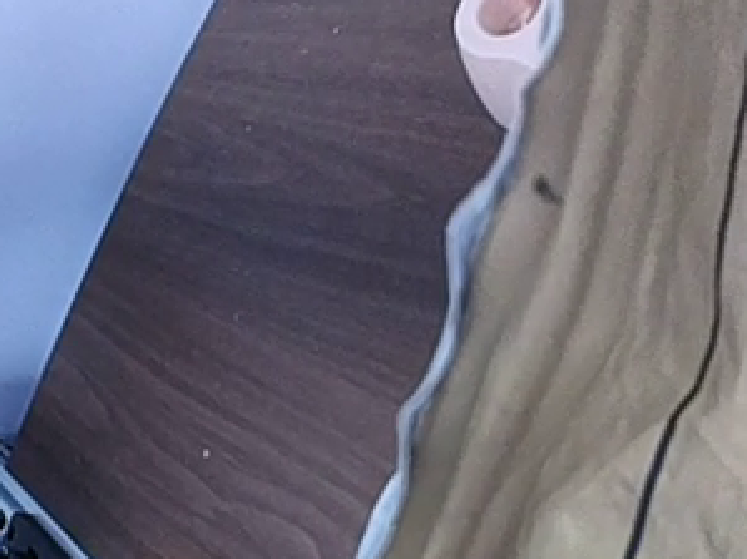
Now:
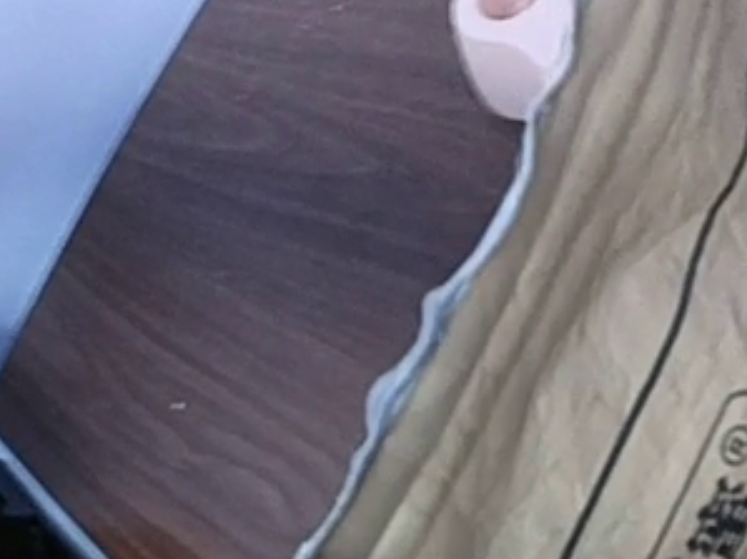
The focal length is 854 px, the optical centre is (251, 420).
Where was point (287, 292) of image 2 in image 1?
[305, 330]
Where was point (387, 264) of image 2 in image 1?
[406, 297]
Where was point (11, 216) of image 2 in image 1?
[23, 265]
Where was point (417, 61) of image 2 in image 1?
[421, 81]
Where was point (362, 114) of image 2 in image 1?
[369, 139]
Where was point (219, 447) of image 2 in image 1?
[248, 494]
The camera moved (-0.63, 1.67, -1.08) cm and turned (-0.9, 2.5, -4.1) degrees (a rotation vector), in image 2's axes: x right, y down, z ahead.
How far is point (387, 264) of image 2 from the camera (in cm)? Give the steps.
In image 1: (406, 297)
Lens distortion: small
Without the rotation = (406, 297) rotated by (0.9, -2.5, 4.1) degrees = (377, 294)
Disparity in y = 294 − 264 = 30 px
Pixels from centre = 294 − 420 = -126 px
Depth = (focal length × move down − pixels from centre × move ahead) ÷ disparity = (854 × 1.67 − (-126) × (-1.08)) ÷ 30 = (1426.18 − 136.08) ÷ 30 = 1290.1 ÷ 30 = 43.0 cm
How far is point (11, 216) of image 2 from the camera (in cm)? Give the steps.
In image 1: (23, 265)
Lens distortion: too large to triangulate
Depth ≈ 64.0 cm
